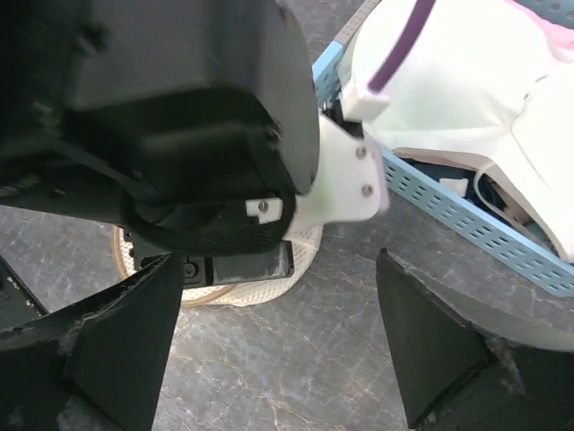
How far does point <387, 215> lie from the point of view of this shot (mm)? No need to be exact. 376 millimeters
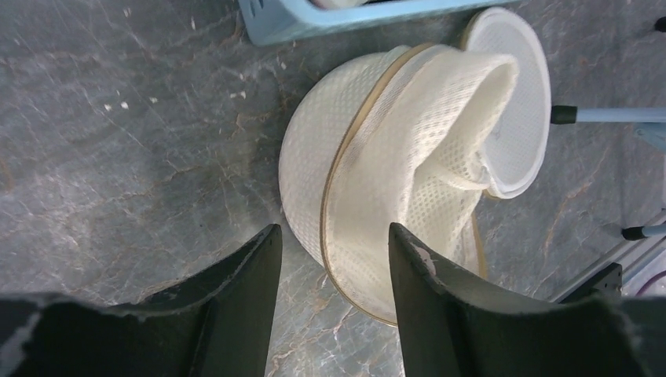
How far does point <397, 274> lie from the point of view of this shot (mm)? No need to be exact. 122 millimeters
